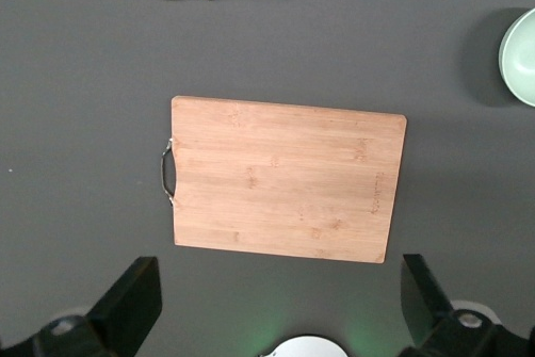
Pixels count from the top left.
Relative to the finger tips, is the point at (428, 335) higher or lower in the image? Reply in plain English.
In the image, the point at (428, 335) appears lower than the finger tips.
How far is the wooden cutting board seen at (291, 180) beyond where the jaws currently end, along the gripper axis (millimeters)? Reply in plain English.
Moving straight along its axis, the tool tip reaches the level of the wooden cutting board after 443 mm.
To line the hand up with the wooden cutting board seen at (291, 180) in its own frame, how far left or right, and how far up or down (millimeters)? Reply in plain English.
The alignment correction needed for the wooden cutting board seen at (291, 180) in the gripper frame is 15 mm to the left and 58 mm down.
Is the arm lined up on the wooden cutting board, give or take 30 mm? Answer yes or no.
no
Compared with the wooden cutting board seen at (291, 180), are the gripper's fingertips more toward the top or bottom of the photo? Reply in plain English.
The gripper's fingertips are nearer the bottom of the photo than the wooden cutting board seen at (291, 180).
